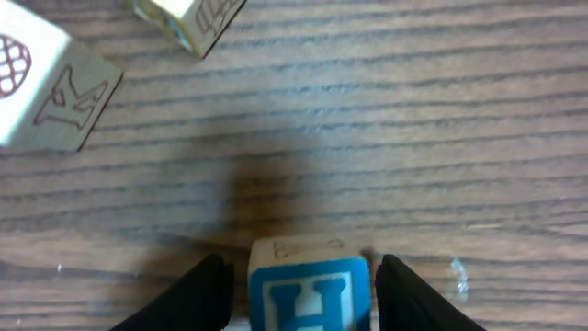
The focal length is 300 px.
**Question:** Compute the lateral displacement of the blue-faced cube at column 309, row 271 from the center of the fingertips.
**Answer:** right by 0.5 cm

**Question:** Should the jaws be shifted right to match up with the pale wooden cube at column 58, row 79? Write 1 for yes and 0 for no.
**Answer:** 0

